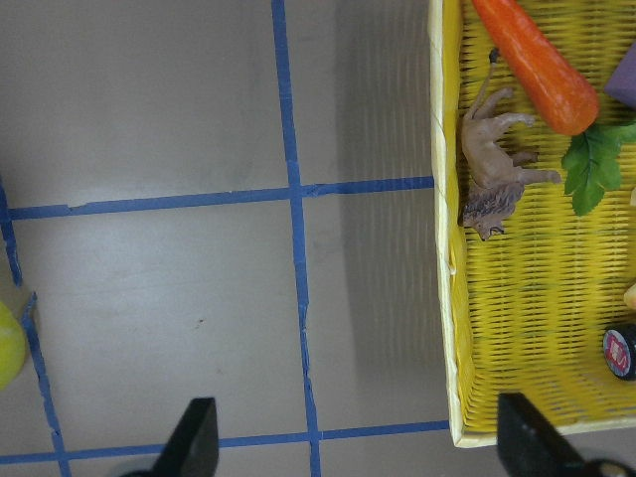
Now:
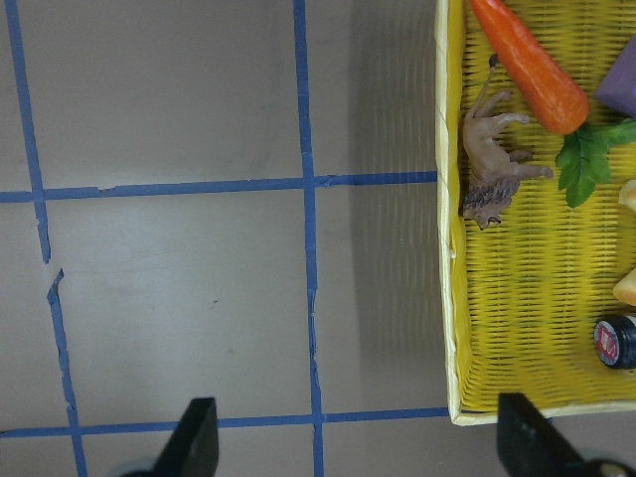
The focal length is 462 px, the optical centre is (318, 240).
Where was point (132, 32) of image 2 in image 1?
[94, 34]
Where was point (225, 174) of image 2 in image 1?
[204, 186]
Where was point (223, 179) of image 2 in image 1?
[202, 191]
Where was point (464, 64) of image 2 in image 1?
[461, 58]
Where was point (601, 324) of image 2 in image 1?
[611, 333]
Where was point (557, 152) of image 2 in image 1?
[564, 152]
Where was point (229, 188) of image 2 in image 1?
[209, 201]
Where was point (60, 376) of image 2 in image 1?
[41, 402]
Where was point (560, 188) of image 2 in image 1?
[567, 192]
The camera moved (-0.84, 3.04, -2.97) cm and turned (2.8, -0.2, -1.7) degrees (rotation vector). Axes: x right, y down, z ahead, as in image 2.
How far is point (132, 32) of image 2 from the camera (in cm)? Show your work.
Same point in image 1: (94, 34)
Lens distortion: small
Without the rotation = (94, 34) rotated by (-2.8, 0.2, 1.7) degrees = (106, 54)
Shift in x = 106 − 132 = -26 px
Pixels from centre = 106 − 318 = -212 px
Depth = (focal length × move right − pixels from centre × move ahead) ÷ shift = (462 × (-0.84) − (-212) × (-2.97)) ÷ (-26) = (-388.08 − 629.64) ÷ (-26) = -1017.72 ÷ (-26) = 39.1 cm
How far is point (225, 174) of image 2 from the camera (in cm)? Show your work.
Same point in image 1: (204, 186)
Lens distortion: small
Without the rotation = (204, 186) rotated by (-2.8, 0.2, 1.7) degrees = (208, 205)
Shift in y = 205 − 174 = 31 px
Pixels from centre = 205 − 240 = -35 px
Depth = (focal length × move down − pixels from centre × move ahead) ÷ shift = (462 × 3.04 − (-35) × (-2.97)) ÷ 31 = (1404.48 − 103.95) ÷ 31 = 1300.53 ÷ 31 = 42.0 cm
